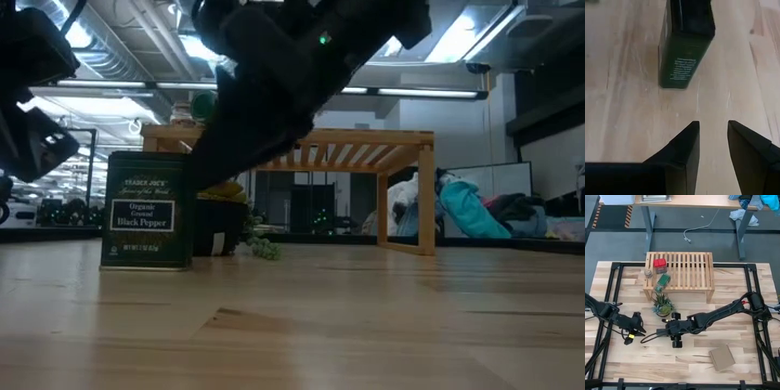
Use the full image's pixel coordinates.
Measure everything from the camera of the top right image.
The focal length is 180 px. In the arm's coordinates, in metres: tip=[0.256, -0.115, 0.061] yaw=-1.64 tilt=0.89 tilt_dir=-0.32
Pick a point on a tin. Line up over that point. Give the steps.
Tin: at (683, 59)
Spot straight below the gripper: (683, 152)
Offset right in the image ~ -0.016 m
Offset up in the image ~ 0.065 m
Image right, in the arm's axes = (cos(yaw), sin(yaw)) = (cos(-1.64), sin(-1.64)) = (-0.069, -0.998)
Image up, in the arm's axes = (-sin(yaw), cos(yaw)) = (0.998, -0.069)
Move = offset right * image right + offset up * image up = -0.016 * (-0.069, -0.998) + 0.065 * (0.998, -0.069) = (0.066, 0.011) m
New position = tip + move = (0.256, -0.115) + (0.066, 0.011) = (0.322, -0.104) m
Length of the move = sqrt(0.066**2 + 0.011**2) = 0.067 m
Lined up to begin with (within 0.02 m)? 0.067 >= 0.02, so no
